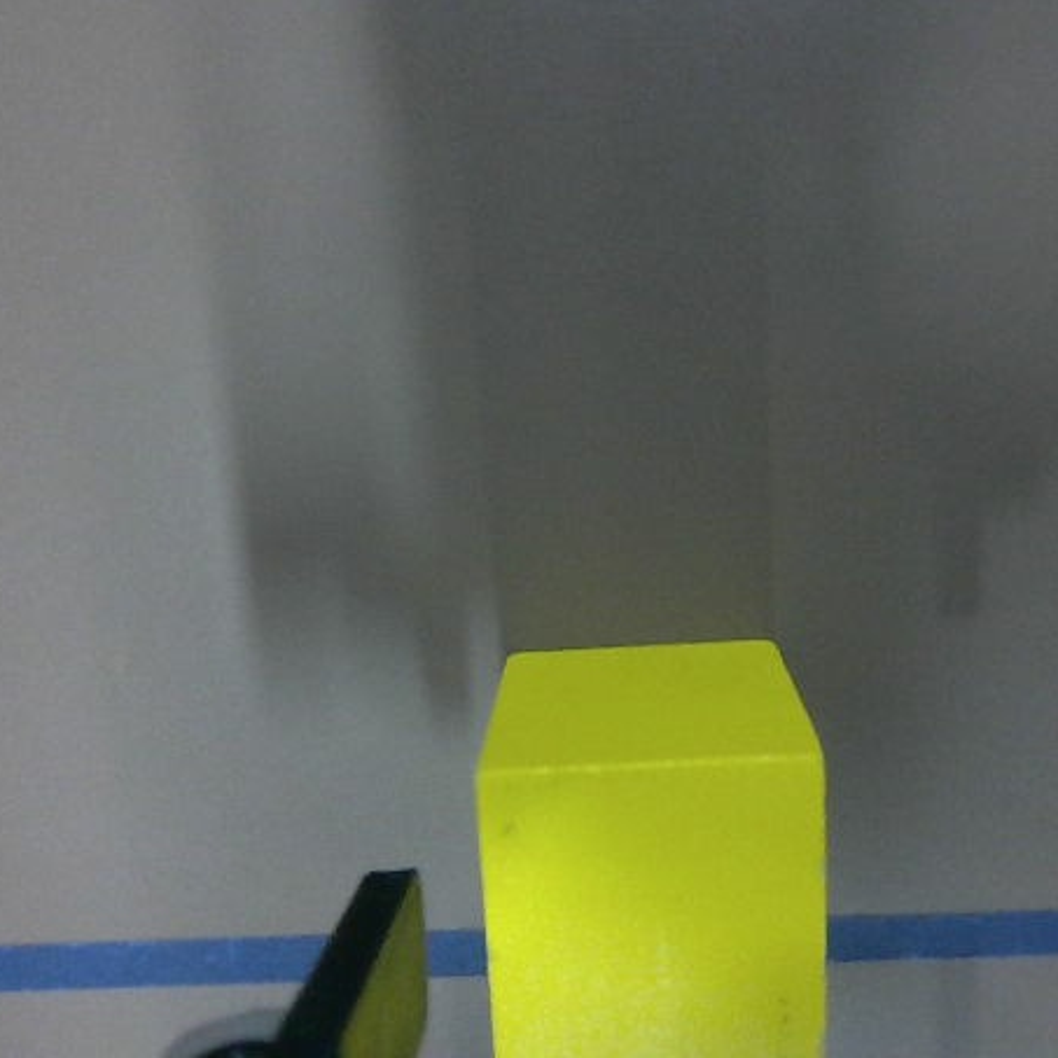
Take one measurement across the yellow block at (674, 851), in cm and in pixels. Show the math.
True size ≈ 4.9 cm
Edges: (483, 855), (824, 848)
Size in pixels = sqrt((824 - 483)^2 + (855 - 848)^2) = 341 px
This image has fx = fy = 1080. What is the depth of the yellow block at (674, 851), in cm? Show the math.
Depth = focal length * true size / size in pixels = 1080 * 4.9 / 341 = 15.5 cm
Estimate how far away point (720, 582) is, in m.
0.199
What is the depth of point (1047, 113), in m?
0.185
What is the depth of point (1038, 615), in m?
0.202
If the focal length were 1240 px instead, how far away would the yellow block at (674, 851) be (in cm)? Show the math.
Depth = focal length * true size / size in pixels = 1240 * 4.9 / 341 = 17.8 cm
